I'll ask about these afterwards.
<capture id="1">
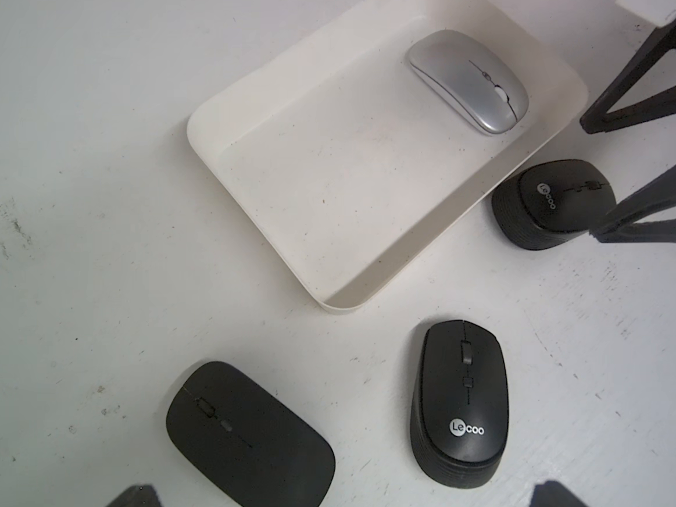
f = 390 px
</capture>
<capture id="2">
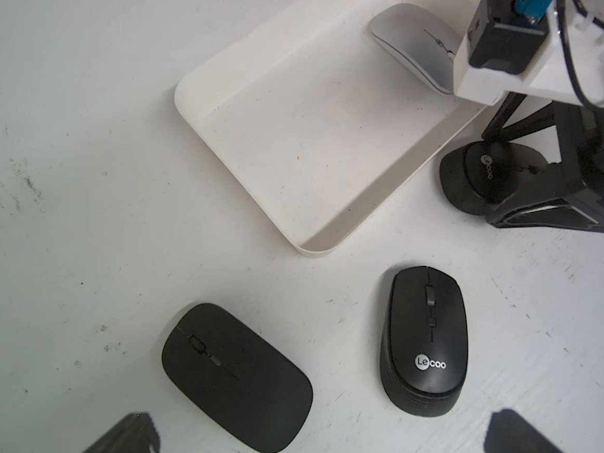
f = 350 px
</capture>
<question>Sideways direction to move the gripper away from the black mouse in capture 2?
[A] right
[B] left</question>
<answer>[B] left</answer>
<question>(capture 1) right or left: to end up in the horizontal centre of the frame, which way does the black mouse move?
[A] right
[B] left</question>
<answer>[B] left</answer>
